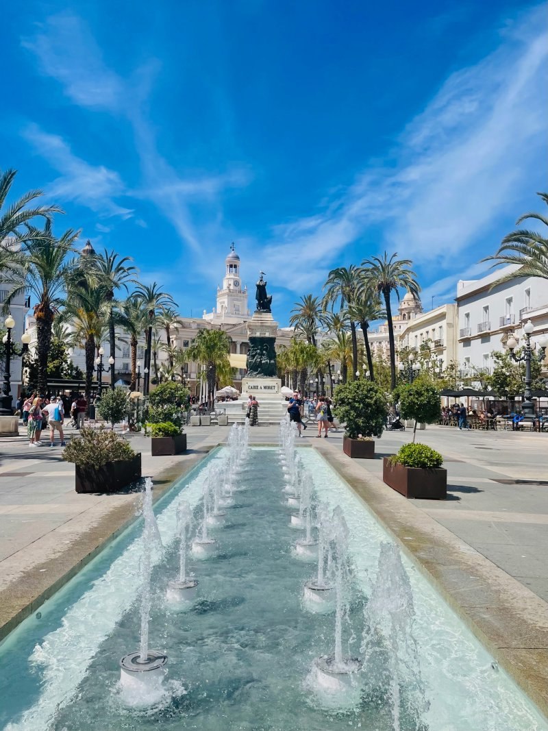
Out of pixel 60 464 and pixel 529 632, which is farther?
pixel 60 464

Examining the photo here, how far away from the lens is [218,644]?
4.41 m

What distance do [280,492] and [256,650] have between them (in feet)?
21.9

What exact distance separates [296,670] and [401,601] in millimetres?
939

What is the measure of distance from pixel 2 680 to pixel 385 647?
107 inches

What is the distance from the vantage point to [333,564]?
6.21m

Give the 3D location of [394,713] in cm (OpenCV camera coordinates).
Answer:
(70, 203, 338)

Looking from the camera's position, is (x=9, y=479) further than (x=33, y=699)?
Yes

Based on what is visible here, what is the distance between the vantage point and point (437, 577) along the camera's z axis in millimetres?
5383

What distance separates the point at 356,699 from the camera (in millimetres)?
3684

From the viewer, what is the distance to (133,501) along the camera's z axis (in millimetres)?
8961

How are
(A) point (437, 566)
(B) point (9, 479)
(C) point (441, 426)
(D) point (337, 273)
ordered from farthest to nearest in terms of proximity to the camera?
(D) point (337, 273), (C) point (441, 426), (B) point (9, 479), (A) point (437, 566)

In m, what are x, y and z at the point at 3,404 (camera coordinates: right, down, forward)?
(-10.97, 1.58, 23.56)

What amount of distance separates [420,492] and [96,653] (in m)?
6.50

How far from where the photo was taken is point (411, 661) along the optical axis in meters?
4.24

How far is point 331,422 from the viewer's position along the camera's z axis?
82.8 ft

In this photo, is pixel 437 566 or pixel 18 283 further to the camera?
pixel 18 283

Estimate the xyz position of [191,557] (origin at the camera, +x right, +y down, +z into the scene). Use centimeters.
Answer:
(-95, 221, 669)

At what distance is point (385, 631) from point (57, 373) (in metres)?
52.9

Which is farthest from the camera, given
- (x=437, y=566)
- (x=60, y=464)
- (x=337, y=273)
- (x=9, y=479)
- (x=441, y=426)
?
(x=337, y=273)

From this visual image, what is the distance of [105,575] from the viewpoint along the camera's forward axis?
5.85 meters

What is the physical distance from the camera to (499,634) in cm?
414

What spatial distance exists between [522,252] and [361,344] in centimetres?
5915
